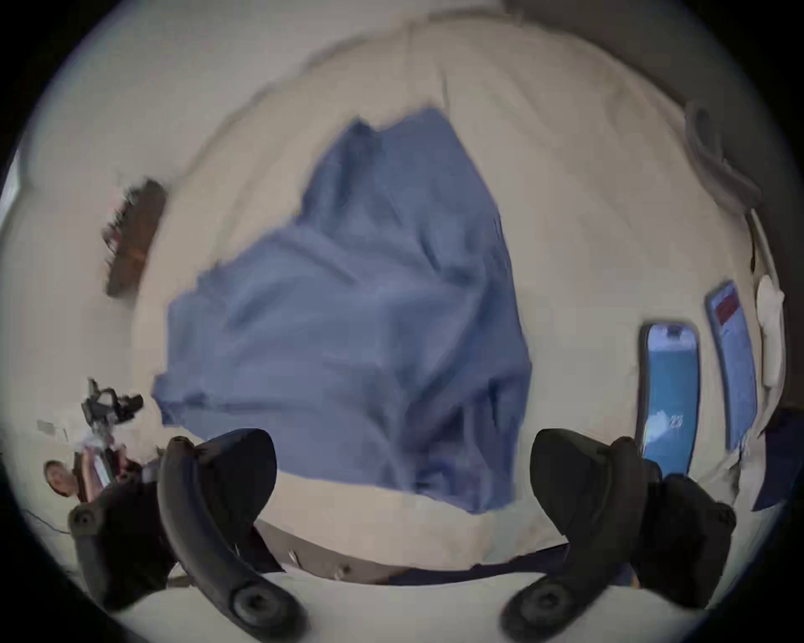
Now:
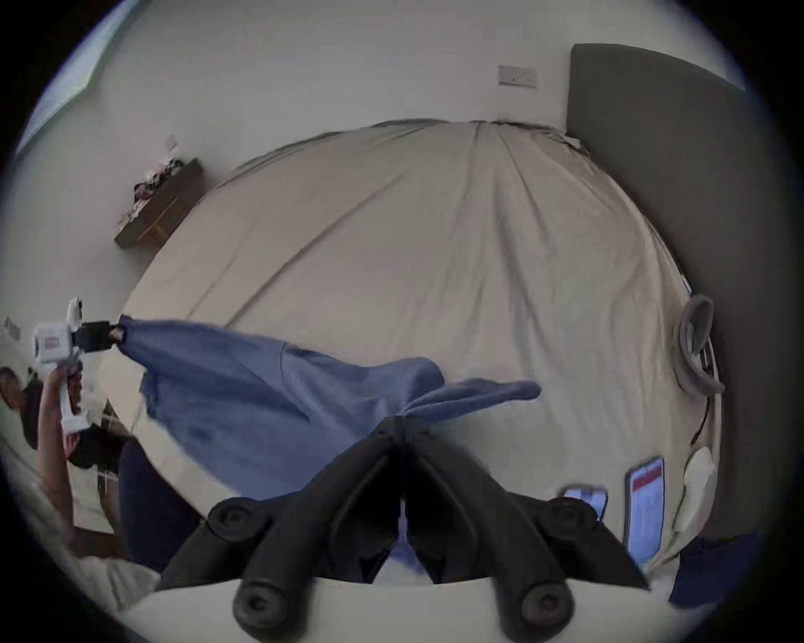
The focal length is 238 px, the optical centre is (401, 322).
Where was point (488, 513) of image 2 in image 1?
on the gripper
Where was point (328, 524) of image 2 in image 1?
on the gripper
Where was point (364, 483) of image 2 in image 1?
on the gripper
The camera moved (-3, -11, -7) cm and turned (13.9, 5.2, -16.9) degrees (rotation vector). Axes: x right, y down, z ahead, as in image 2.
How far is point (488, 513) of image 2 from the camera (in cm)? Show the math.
In image 1: it moves with the camera, so can't triangulate
Depth ≈ 4.5 cm
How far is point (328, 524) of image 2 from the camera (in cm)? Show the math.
In image 1: it moves with the camera, so can't triangulate
Depth ≈ 4.3 cm
